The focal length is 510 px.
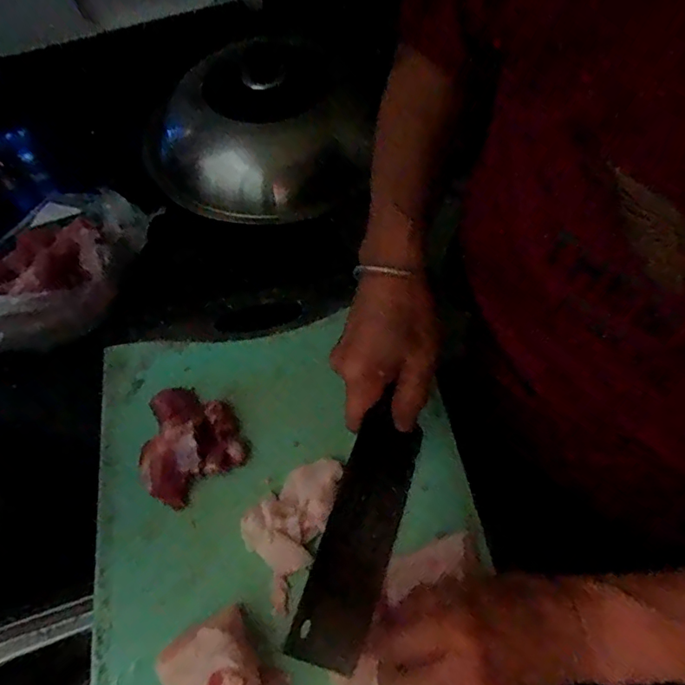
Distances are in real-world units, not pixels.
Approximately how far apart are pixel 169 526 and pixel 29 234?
33.9 centimetres

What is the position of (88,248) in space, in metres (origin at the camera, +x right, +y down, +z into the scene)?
(-0.251, -0.093, 0.508)

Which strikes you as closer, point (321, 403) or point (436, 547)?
point (436, 547)

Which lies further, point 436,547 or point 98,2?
point 98,2

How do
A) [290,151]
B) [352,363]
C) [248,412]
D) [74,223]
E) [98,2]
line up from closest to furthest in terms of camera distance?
[352,363], [248,412], [74,223], [290,151], [98,2]

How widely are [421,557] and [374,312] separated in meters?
0.184

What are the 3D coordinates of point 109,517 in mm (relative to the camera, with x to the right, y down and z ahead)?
(-187, 141, 413)

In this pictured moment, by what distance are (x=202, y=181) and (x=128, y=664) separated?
486 millimetres

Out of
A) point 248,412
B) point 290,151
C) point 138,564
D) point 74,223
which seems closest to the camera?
point 138,564

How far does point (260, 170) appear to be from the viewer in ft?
2.019

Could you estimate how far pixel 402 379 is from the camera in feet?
1.164

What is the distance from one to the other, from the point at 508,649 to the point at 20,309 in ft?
1.529

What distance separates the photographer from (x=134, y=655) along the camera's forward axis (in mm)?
368

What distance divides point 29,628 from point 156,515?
13.6cm

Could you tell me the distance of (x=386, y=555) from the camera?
379 mm

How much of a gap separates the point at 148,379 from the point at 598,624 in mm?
392

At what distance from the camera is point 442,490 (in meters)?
0.416

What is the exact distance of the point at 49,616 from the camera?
16.40 inches

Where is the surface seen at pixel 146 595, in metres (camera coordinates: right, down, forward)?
(-0.148, 0.192, 0.389)

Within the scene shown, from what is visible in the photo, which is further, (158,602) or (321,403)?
(321,403)

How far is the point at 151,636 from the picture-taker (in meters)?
0.375

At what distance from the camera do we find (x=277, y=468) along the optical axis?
43.7 centimetres

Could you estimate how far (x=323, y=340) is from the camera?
1.578 ft
